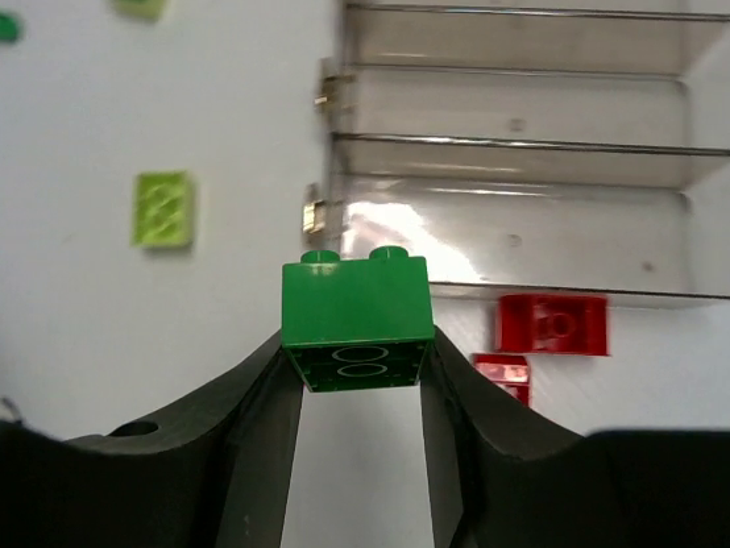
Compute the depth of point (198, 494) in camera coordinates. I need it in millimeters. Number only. 63
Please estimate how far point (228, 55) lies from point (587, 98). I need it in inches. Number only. 9.7
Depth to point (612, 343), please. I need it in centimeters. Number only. 31.0
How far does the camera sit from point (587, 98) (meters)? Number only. 0.337
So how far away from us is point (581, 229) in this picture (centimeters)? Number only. 32.3
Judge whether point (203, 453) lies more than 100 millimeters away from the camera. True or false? False.
